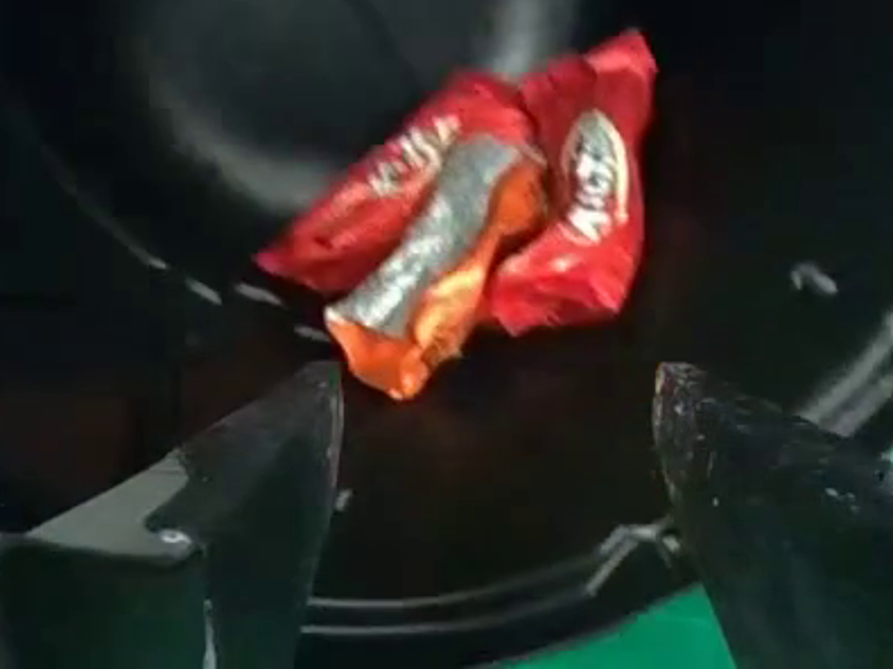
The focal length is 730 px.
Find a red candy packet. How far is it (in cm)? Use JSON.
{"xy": [340, 240], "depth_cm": 15.7}
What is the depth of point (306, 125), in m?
0.174
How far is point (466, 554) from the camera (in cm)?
11.0
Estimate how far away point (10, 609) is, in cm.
3.7
